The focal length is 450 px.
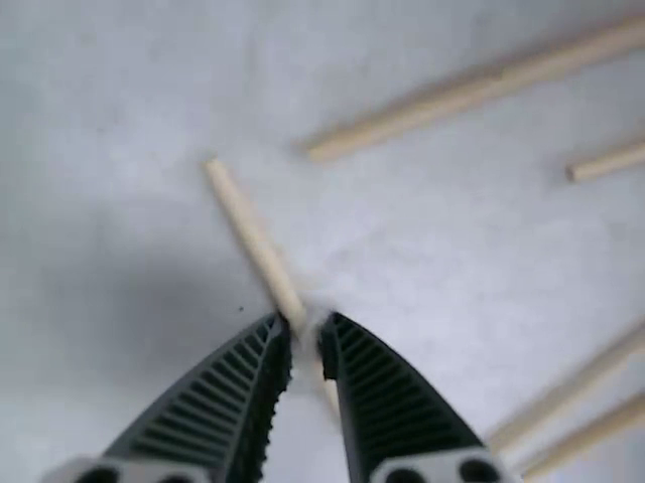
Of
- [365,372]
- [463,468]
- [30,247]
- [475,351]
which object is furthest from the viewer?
[475,351]

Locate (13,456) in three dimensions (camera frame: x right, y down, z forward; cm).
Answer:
(-10.3, 7.1, 15.0)

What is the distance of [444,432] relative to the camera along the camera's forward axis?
0.087 meters

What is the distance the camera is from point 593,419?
6.32 inches

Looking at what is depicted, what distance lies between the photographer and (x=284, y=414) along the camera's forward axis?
150 millimetres

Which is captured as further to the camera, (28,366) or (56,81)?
(28,366)

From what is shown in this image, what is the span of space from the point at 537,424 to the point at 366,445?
0.104m

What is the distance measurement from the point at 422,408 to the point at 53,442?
0.126 metres

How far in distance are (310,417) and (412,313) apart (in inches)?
1.93

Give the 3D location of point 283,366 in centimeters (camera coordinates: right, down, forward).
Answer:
(-1.0, 3.2, 11.7)

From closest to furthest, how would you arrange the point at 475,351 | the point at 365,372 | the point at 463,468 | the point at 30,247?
1. the point at 463,468
2. the point at 365,372
3. the point at 30,247
4. the point at 475,351

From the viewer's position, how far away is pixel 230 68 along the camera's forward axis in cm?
11.2

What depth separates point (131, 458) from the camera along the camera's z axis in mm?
80

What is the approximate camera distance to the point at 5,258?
125 mm

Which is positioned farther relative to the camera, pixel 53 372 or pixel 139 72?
pixel 53 372

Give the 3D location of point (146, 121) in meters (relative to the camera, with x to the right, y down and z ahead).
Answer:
(-0.044, -0.031, 0.115)

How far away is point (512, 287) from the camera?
142mm

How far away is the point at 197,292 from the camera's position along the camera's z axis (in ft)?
0.441

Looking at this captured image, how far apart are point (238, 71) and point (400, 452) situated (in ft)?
0.302

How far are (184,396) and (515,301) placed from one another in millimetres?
103

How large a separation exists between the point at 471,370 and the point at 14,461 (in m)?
0.156

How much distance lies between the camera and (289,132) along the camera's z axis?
0.392 ft

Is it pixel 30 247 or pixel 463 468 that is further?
pixel 30 247
